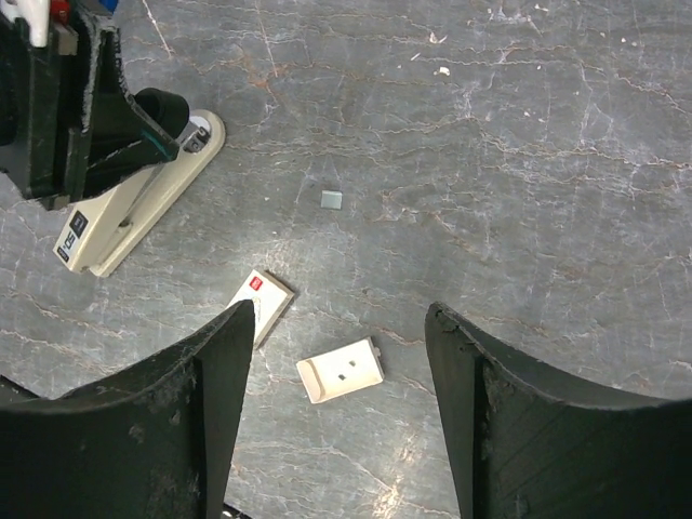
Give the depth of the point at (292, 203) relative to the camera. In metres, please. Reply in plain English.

Approximately 0.311 m.

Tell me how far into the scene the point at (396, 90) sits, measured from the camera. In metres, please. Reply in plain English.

About 0.302 m.

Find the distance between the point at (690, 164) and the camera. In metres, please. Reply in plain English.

The depth is 0.271 m.

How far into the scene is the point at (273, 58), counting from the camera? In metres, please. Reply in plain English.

I'd say 0.317 m.

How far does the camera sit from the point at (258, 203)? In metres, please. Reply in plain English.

Around 0.315 m.

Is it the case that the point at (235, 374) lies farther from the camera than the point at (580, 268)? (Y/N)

N

